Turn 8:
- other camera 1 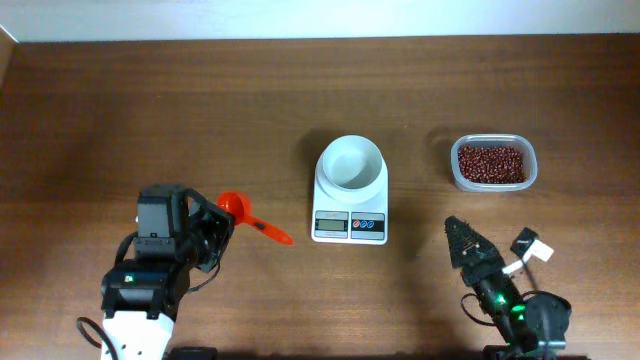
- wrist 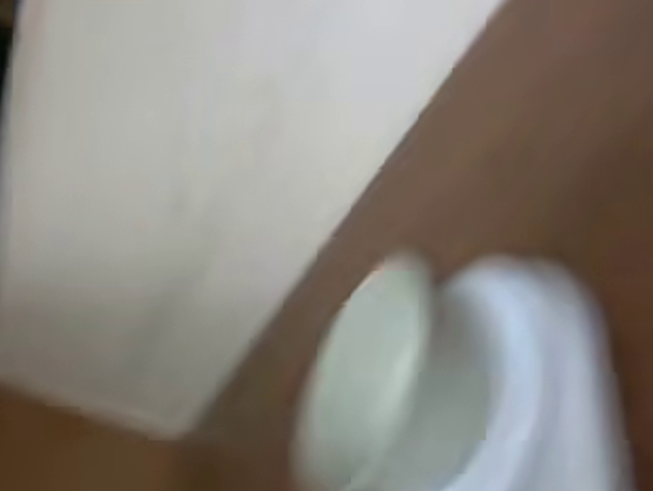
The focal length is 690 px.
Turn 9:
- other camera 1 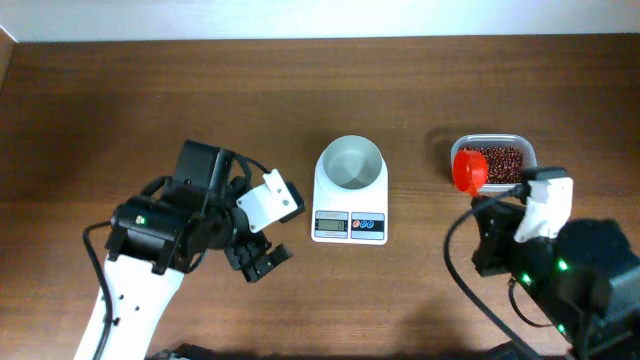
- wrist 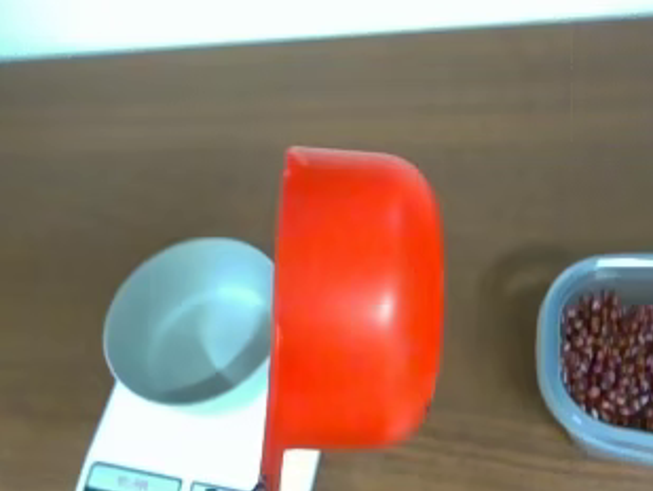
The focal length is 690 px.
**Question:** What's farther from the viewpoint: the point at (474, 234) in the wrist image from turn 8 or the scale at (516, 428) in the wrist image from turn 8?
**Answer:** point at (474, 234) in the wrist image from turn 8

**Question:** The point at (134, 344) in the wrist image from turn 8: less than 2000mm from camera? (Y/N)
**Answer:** Y

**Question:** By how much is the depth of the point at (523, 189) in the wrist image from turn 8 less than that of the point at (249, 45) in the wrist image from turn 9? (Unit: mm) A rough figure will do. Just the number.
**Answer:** 292

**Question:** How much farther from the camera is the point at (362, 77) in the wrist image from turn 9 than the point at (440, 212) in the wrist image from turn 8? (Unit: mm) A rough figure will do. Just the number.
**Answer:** 134

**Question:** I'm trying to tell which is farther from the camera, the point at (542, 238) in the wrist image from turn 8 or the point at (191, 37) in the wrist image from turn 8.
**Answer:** point at (191, 37) in the wrist image from turn 8

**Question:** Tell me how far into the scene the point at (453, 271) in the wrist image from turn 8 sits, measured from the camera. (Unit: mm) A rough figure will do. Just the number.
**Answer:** 469

